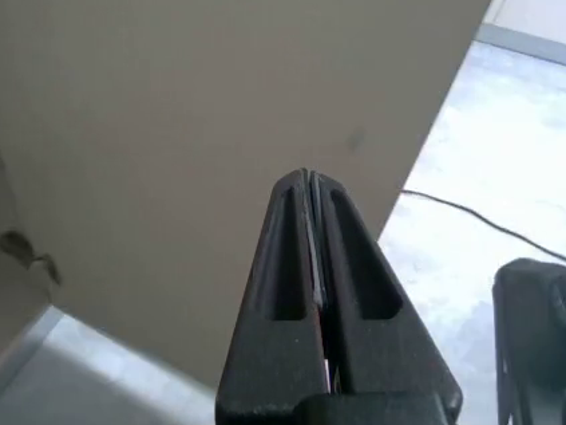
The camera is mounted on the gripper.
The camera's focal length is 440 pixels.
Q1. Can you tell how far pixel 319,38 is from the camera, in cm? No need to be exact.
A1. 26cm

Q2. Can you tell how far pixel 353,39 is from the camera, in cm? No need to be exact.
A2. 26cm

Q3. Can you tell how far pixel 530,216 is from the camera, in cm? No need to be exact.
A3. 118cm

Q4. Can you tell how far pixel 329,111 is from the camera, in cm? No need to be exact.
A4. 29cm

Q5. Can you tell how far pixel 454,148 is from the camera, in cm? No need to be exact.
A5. 133cm

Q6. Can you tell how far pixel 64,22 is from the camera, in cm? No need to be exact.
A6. 32cm

